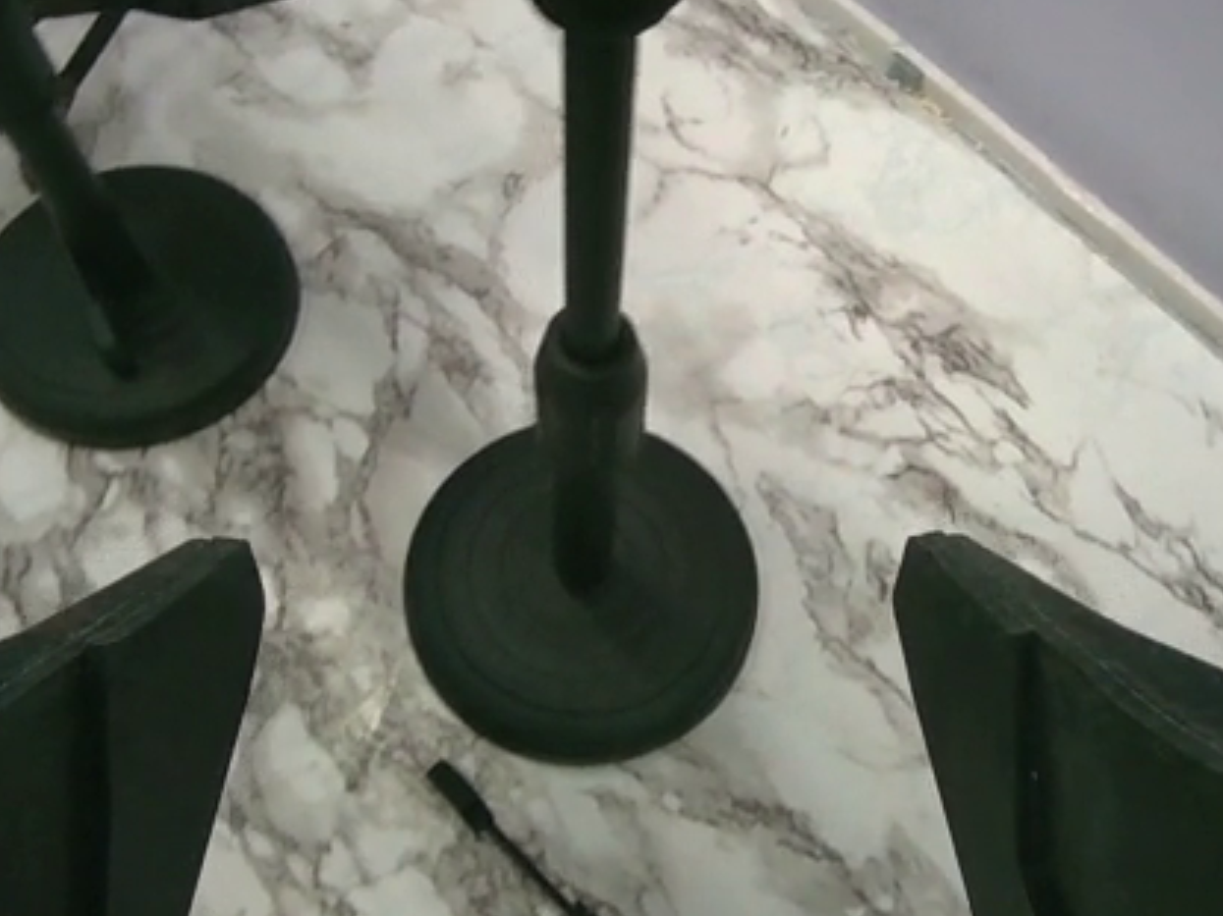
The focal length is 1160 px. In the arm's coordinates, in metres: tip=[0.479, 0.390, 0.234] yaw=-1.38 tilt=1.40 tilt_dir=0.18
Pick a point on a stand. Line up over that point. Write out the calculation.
Stand: pixel (579, 566)
Spot straight below the gripper: (553, 852)
Offset right in the picture ≈ 0.006 m
Offset up in the picture ≈ 0.071 m
Picture right, in the arm's axes = (cos(yaw), sin(yaw)) = (cos(-1.38), sin(-1.38)) = (0.190, -0.982)
Picture up, in the arm's axes = (-sin(yaw), cos(yaw)) = (0.982, 0.190)
Move = offset right * picture right + offset up * picture up = 0.006 * (0.190, -0.982) + 0.071 * (0.982, 0.190) = (0.071, 0.008) m
Goal = tip + move = (0.479, 0.390) + (0.071, 0.008) = (0.550, 0.398) m
Length of the move = sqrt(0.071^2 + 0.008^2) = 0.071 m
Lined up before moving (within 0.02 m)? 0.071 >= 0.02, so no
